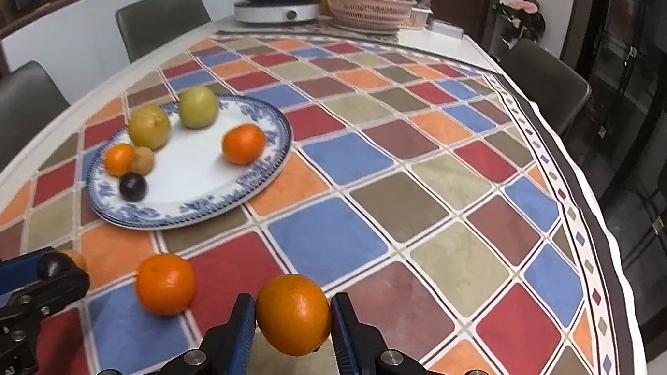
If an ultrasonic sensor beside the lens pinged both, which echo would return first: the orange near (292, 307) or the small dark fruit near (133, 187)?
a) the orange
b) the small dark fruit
a
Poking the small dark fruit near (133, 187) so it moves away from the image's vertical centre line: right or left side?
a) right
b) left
a
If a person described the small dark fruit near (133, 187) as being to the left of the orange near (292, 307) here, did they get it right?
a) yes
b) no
a
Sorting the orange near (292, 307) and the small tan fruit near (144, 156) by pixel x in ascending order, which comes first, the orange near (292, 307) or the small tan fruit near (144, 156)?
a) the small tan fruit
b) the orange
a
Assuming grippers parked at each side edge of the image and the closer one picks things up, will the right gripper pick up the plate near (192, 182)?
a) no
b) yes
a
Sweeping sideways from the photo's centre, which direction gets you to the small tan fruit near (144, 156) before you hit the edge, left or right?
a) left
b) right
a
